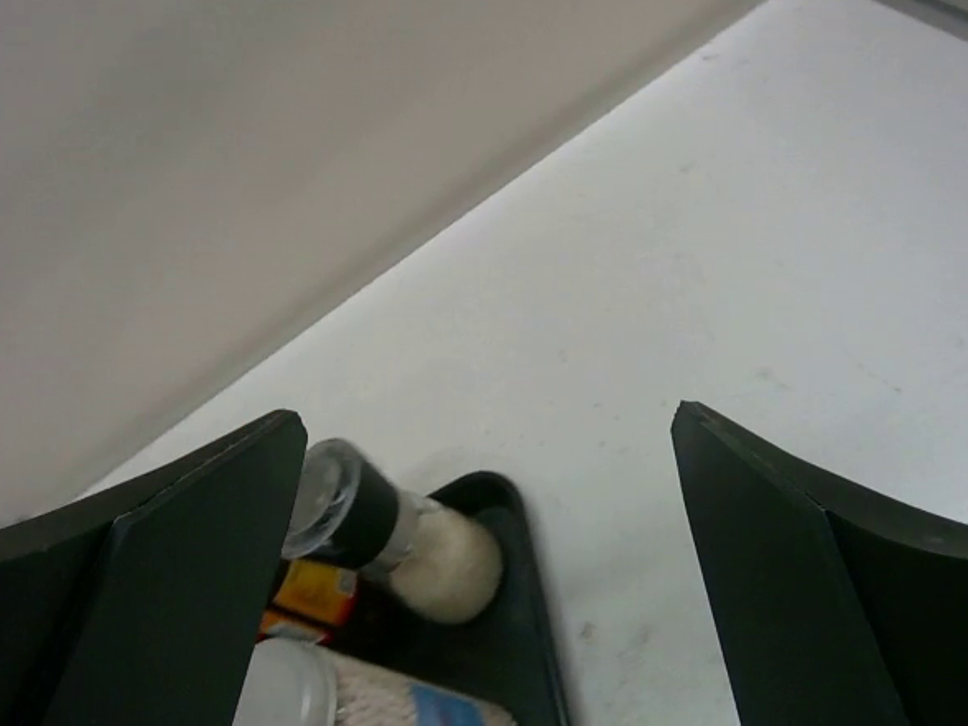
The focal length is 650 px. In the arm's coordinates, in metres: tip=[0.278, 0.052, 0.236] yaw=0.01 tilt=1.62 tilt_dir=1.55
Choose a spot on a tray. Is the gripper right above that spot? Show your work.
Tray: at (484, 479)
Going straight down, the gripper lands at: (782, 661)
Offset right in the image ≈ -0.142 m
Offset up in the image ≈ 0.125 m
Image right, in the arm's axes = (cos(yaw), sin(yaw)) = (cos(0.01), sin(0.01)) = (1.000, 0.010)
Image up, in the arm's axes = (-sin(yaw), cos(yaw)) = (-0.010, 1.000)
Move = offset right × image right + offset up × image up = -0.142 × (1.000, 0.010) + 0.125 × (-0.010, 1.000) = (-0.143, 0.124) m
Target = tip + move = (0.278, 0.052) + (-0.143, 0.124) = (0.135, 0.176) m
Distance to move = √((-0.143)² + 0.124²) = 0.189 m
Lined up (within 0.02 m)? 0.189 ≥ 0.02, so no
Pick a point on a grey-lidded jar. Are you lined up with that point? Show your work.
Grey-lidded jar: at (399, 542)
Going straight down, the gripper lands at: (782, 661)
Offset right in the image ≈ -0.149 m
Offset up in the image ≈ 0.061 m
Image right, in the arm's axes = (cos(yaw), sin(yaw)) = (cos(0.01), sin(0.01)) = (1.000, 0.010)
Image up, in the arm's axes = (-sin(yaw), cos(yaw)) = (-0.010, 1.000)
Move = offset right × image right + offset up × image up = -0.149 × (1.000, 0.010) + 0.061 × (-0.010, 1.000) = (-0.150, 0.060) m
Target = tip + move = (0.278, 0.052) + (-0.150, 0.060) = (0.128, 0.112) m
Distance to move = √((-0.150)² + 0.060²) = 0.162 m
Lined up (within 0.02 m)? 0.162 ≥ 0.02, so no
